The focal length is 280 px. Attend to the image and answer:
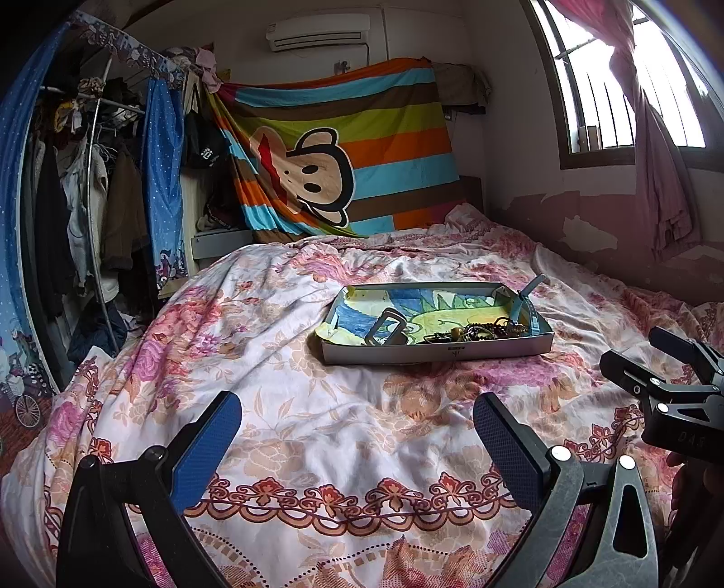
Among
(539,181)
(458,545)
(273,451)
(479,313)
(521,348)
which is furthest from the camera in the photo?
(539,181)

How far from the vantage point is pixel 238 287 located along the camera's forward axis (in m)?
0.554

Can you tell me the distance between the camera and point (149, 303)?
1.116m

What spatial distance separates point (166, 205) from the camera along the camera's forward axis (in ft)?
3.135

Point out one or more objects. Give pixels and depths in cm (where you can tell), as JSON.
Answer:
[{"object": "shallow grey tray", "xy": [435, 355], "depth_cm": 36.5}, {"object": "bed", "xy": [281, 407], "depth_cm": 28.3}, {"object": "pink curtain", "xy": [656, 136]}, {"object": "striped monkey blanket", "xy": [349, 149], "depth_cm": 154.9}, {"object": "blue watch strap", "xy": [525, 300], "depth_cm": 37.9}]

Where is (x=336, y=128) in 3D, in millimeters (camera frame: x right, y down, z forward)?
(-134, -1179, 1467)

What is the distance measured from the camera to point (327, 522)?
0.479ft

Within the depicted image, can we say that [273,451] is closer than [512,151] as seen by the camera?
Yes

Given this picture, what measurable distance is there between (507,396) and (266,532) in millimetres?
268

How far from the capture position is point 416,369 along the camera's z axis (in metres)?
0.384

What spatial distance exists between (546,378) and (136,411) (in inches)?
19.77

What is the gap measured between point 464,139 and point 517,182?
1.955 ft

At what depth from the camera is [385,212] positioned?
5.670 ft

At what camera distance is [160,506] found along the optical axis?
40 millimetres

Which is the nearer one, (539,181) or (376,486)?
(376,486)

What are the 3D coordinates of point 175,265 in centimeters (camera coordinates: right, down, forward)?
(-91.7, -25.0, 117.0)

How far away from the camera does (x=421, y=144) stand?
5.242 ft

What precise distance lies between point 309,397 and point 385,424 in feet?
0.303
